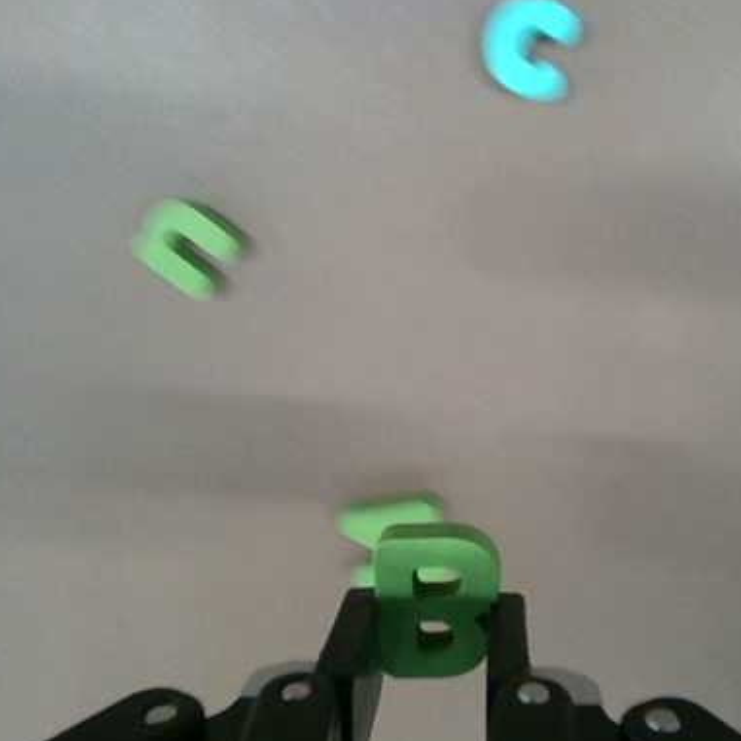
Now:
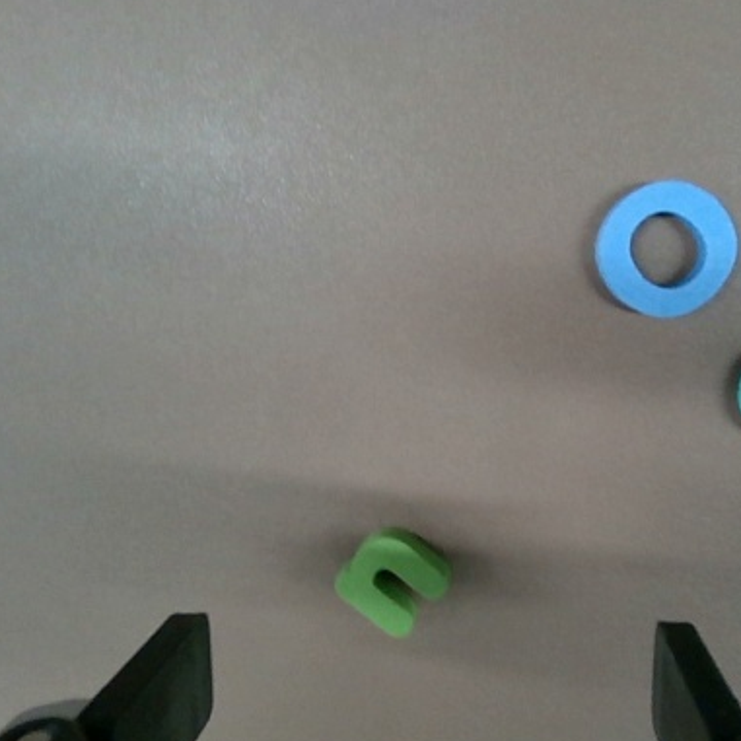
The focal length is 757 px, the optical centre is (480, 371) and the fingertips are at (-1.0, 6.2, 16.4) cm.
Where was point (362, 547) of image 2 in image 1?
[152, 209]
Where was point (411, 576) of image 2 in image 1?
[201, 238]
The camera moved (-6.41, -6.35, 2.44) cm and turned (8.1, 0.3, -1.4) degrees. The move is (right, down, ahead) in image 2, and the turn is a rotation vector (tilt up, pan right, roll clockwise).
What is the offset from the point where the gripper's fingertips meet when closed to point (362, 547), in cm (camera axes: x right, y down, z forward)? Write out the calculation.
Same point in image 1: (152, 209)
Lens distortion: small
With the camera's turn undone = (152, 209) rotated by (-8.1, -0.3, 1.4) degrees = (157, 310)
Shift in y = 310 - 547 = -237 px
Pixels from centre = 310 - 371 = -61 px
Depth = (focal length · move down - pixels from centre · move ahead) / shift = (757 · (-6.35) - (-61) · 2.44) / (-237) = (-4806.95 - (-148.84)) / (-237) = -4658.11 / (-237) = 19.7 cm
Right of the camera = (x - centre x) · depth / focal length = (362 - 480) · 19.7 / 757 = -3.1 cm
Down from the camera = (y - centre y) · depth / focal length = (547 - 371) · 19.7 / 757 = 4.6 cm
From the fingertips = (right, down, depth) - fingertips = (-3.1, 4.6, 19.7) - (-1.0, 6.2, 16.4) = (-2.1, -1.6, 3.3) cm
Between the fingers? no
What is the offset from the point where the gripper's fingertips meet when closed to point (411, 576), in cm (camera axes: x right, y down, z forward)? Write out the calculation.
Same point in image 1: (201, 238)
Lens distortion: small
With the camera's turn undone = (201, 238) rotated by (-8.1, -0.3, 1.4) degrees = (203, 339)
Shift in y = 339 - 576 = -237 px
Pixels from centre = 339 - 371 = -32 px
Depth = (focal length · move down - pixels from centre · move ahead) / shift = (757 · (-6.35) - (-32) · 2.44) / (-237) = (-4806.95 - (-78.08)) / (-237) = -4728.87 / (-237) = 20.0 cm
Right of the camera = (x - centre x) · depth / focal length = (411 - 480) · 20.0 / 757 = -1.8 cm
Down from the camera = (y - centre y) · depth / focal length = (576 - 371) · 20.0 / 757 = 5.4 cm
From the fingertips = (right, down, depth) - fingertips = (-1.8, 5.4, 20.0) - (-1.0, 6.2, 16.4) = (-0.8, -0.8, 3.6) cm
Between the fingers? no
